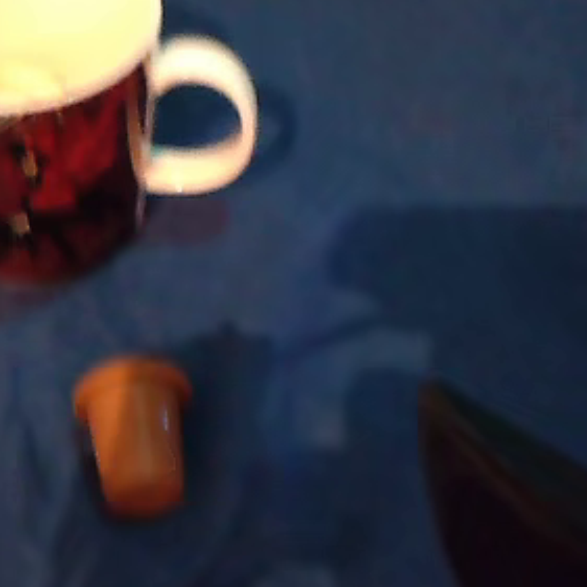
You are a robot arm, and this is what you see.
<question>Report the depth value at the coffee cup at (28, 99).</question>
<answer>23.0 centimetres.</answer>
<question>Do you know how wide the orange-brown coffee capsule at (136, 433) is?</question>
<answer>That'd be about 2.6 centimetres.</answer>
<question>how long is the orange-brown coffee capsule at (136, 433)</question>
<answer>I'd put the orange-brown coffee capsule at (136, 433) at 3.9 centimetres.</answer>
<question>What's the camera's distance to the orange-brown coffee capsule at (136, 433)?</question>
<answer>It's roughly 22.8 centimetres from the lens.</answer>
